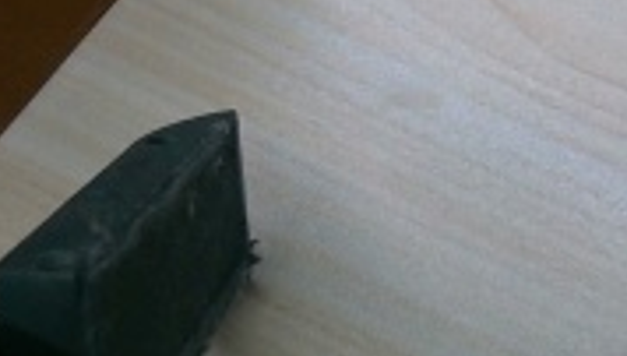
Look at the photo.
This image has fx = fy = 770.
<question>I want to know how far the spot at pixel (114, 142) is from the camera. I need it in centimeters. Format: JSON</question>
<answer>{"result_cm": 12.0}</answer>
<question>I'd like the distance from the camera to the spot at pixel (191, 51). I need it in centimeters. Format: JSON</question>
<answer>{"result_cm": 12.5}</answer>
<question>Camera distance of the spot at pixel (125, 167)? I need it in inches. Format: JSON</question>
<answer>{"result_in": 3.1}</answer>
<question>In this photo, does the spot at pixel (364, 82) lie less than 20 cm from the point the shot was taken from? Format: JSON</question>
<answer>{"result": true}</answer>
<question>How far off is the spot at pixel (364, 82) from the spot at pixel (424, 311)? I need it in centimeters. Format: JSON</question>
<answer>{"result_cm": 3.6}</answer>
